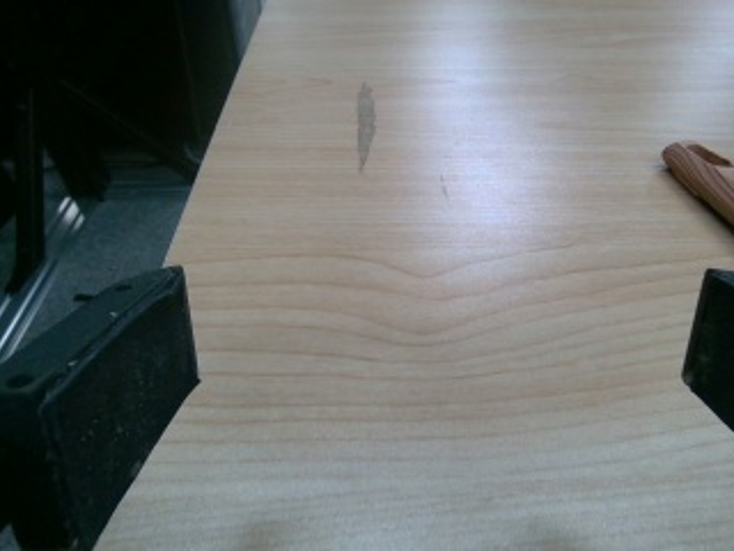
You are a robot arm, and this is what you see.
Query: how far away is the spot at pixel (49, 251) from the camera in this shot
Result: 53.5 in.
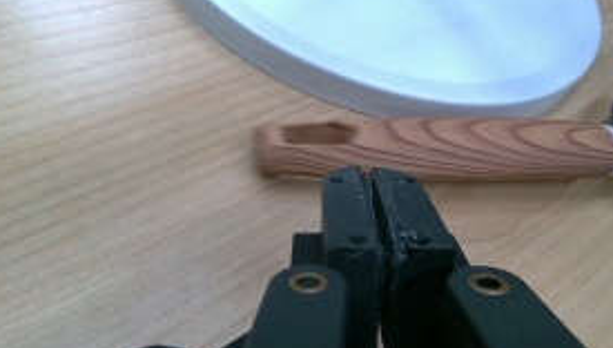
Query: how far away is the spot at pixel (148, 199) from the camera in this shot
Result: 5.1 in.
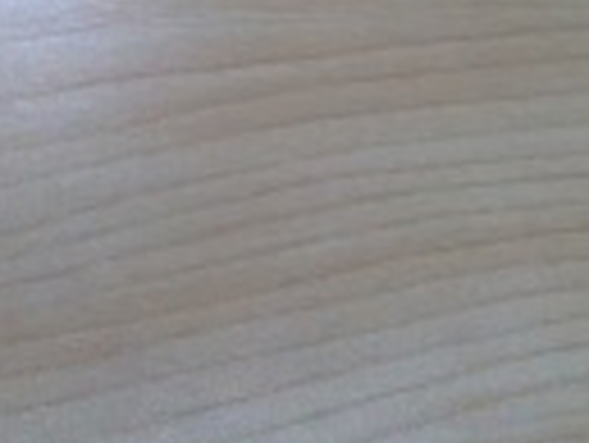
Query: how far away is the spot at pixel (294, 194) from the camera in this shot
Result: 6.4 in.
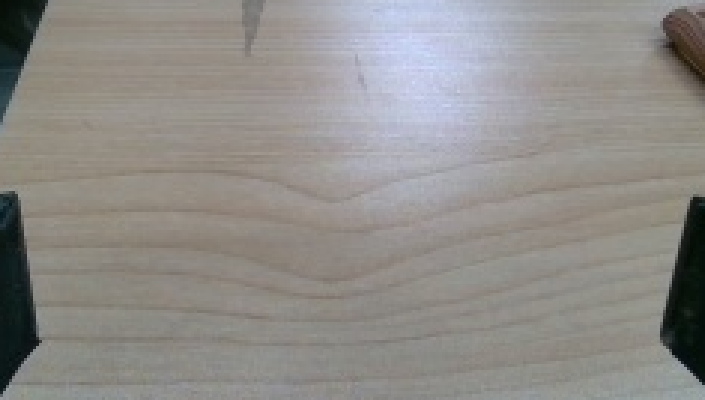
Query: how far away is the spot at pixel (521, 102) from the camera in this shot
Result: 7.7 in.
